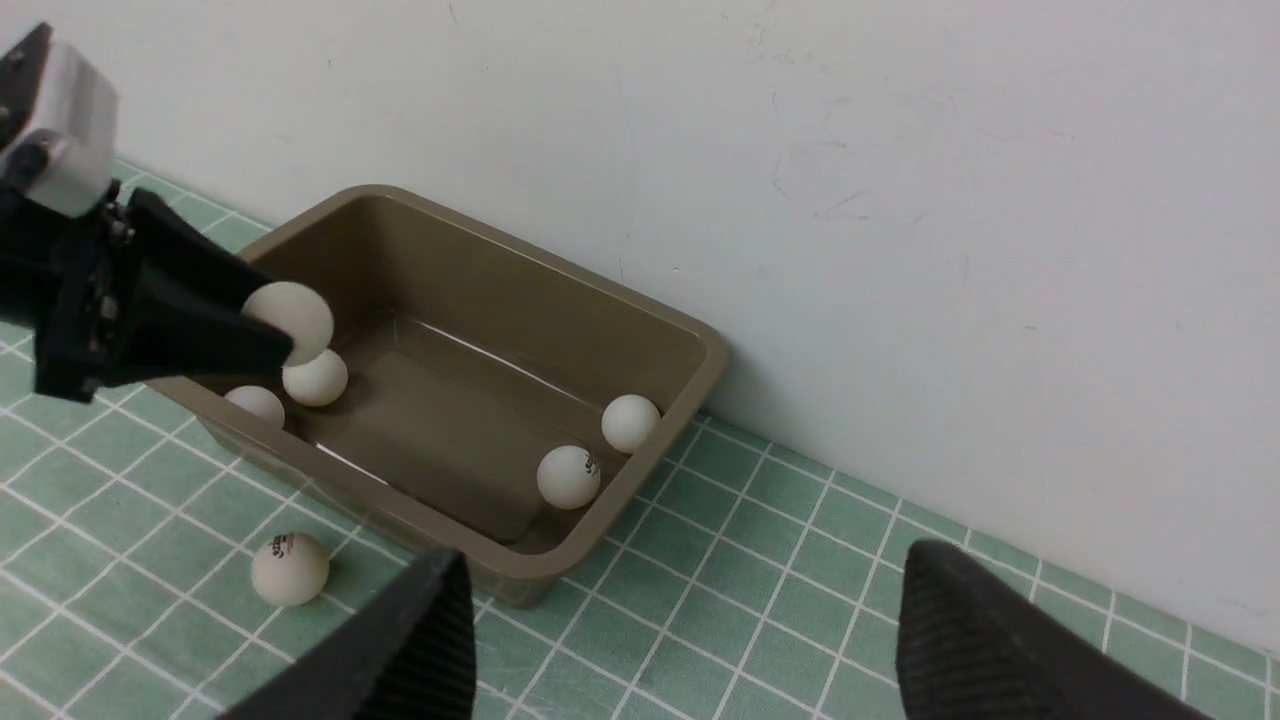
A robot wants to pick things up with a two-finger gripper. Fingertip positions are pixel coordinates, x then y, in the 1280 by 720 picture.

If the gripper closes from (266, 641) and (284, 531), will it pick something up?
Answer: Yes

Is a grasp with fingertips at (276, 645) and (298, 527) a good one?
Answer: Yes

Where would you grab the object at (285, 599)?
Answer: [[219, 590], [365, 576]]

